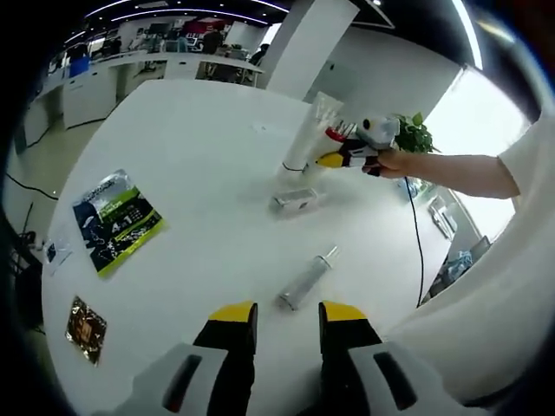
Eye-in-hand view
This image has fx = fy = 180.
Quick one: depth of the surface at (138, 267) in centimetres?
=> 15.5 centimeters
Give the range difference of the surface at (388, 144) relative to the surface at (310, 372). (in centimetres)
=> 15.0 centimeters
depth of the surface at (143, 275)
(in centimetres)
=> 15.4 centimeters
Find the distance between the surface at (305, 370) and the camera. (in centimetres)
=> 16.0 centimeters
